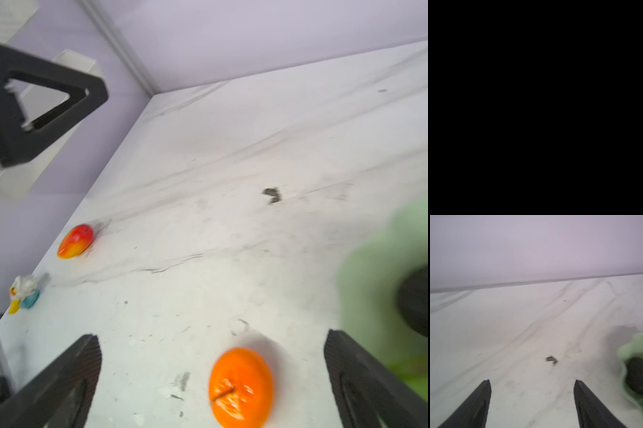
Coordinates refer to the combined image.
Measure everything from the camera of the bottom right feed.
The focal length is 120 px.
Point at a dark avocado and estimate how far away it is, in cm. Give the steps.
Location: (638, 377)
Edge pixels: (638, 394), (640, 357)
Apparent span = sqrt((640 - 638)^2 + (394 - 357)^2) = 37 px
Physical span ≈ 8.5 cm
Depth = focal length * physical span / apparent span = 120 * 8.5 / 37 = 27.6 cm
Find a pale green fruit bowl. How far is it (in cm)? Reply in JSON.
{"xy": [638, 342], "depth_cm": 31.5}
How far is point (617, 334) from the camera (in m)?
0.380
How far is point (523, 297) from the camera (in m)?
0.429
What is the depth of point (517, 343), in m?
0.347
